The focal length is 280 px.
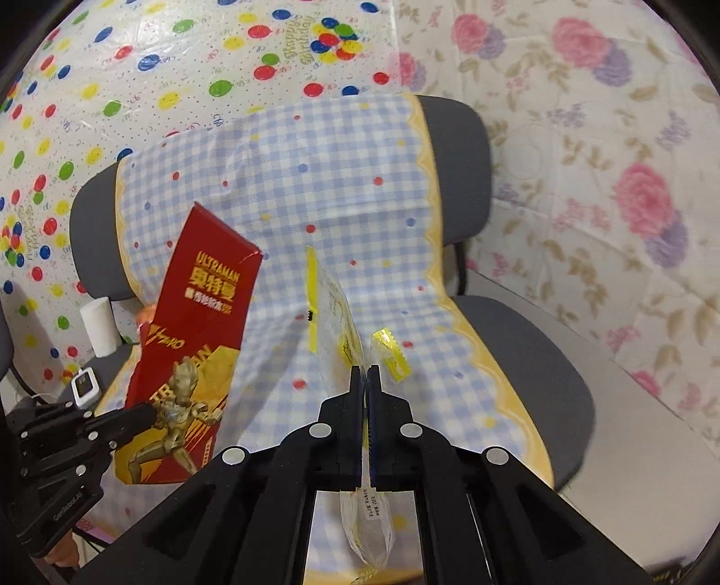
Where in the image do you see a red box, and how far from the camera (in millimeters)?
(198,333), 160 millimeters

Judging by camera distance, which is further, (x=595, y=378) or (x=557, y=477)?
(x=595, y=378)

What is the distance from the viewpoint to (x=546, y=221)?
0.405 m

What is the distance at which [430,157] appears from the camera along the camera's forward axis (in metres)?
0.391

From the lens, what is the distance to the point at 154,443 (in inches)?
5.04

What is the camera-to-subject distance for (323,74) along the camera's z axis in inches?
19.42

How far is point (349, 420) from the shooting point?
0.087 m

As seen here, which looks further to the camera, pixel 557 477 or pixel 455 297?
pixel 455 297

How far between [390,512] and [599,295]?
45.3 centimetres

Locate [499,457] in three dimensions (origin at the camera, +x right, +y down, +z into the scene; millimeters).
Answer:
(37, 42, 61)

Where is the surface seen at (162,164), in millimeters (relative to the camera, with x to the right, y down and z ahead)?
(-343, -244, 336)

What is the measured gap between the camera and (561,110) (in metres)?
0.280

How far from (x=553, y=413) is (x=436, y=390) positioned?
0.452 ft

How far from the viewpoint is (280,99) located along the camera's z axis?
1.596 ft

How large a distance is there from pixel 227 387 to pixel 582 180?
1.782ft

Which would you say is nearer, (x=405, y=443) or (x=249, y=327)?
(x=405, y=443)

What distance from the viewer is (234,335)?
187 millimetres

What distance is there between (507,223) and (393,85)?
484 millimetres
